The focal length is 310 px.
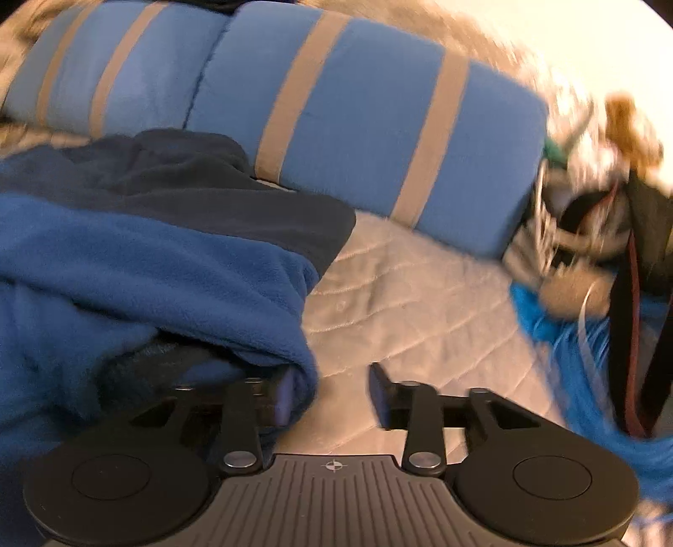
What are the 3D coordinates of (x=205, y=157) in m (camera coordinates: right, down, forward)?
(-0.150, -0.159, 0.326)

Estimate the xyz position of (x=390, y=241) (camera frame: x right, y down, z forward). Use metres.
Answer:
(0.069, -0.065, 0.388)

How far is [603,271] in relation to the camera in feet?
1.09

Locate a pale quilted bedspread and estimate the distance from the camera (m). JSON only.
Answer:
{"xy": [420, 303], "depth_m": 0.313}

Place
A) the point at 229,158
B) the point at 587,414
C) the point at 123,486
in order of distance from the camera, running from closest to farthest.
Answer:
the point at 123,486
the point at 587,414
the point at 229,158

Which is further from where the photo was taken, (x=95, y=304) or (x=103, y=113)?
(x=103, y=113)

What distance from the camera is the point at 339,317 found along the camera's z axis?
0.26 metres

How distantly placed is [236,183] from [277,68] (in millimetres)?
219

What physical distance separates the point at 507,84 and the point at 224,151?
437 millimetres

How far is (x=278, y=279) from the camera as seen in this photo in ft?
0.60

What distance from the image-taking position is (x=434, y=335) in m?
0.28

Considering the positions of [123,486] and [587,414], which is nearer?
[123,486]

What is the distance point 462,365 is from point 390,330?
72 millimetres

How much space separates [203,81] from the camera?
40.7 centimetres

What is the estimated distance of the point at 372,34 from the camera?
363 mm

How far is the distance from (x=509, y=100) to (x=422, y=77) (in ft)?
0.47

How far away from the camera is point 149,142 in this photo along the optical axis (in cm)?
35.4

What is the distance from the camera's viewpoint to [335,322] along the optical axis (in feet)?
0.84
